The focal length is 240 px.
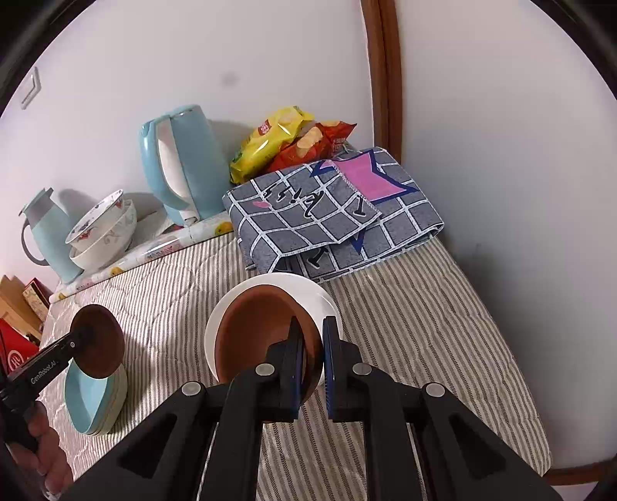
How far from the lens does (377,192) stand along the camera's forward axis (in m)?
0.312

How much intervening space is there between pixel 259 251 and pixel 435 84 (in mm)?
414

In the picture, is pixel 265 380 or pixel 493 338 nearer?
pixel 265 380

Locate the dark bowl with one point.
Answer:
[98, 340]

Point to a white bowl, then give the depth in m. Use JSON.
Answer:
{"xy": [309, 293], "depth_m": 0.218}

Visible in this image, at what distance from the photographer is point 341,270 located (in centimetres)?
29.1

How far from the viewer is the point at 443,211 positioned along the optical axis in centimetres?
43.6

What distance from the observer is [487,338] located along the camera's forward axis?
20.6cm

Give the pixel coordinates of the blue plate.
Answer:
(91,401)

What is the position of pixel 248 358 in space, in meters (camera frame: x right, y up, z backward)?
(-0.036, -0.053, -0.121)

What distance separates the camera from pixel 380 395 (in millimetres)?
64

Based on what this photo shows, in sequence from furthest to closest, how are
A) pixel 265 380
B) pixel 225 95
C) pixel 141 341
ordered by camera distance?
pixel 225 95, pixel 141 341, pixel 265 380

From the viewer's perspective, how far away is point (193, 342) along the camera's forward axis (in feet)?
0.823

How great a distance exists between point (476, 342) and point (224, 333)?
24.8cm

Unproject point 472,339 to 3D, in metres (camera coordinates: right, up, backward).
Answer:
(0.175, -0.085, -0.210)

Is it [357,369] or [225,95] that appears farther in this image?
[225,95]

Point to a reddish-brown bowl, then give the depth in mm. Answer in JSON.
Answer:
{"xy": [254, 335], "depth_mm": 125}

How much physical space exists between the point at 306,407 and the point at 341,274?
0.524ft

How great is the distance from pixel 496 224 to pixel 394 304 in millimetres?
238

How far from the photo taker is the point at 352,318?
0.250m

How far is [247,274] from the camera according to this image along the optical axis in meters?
0.308
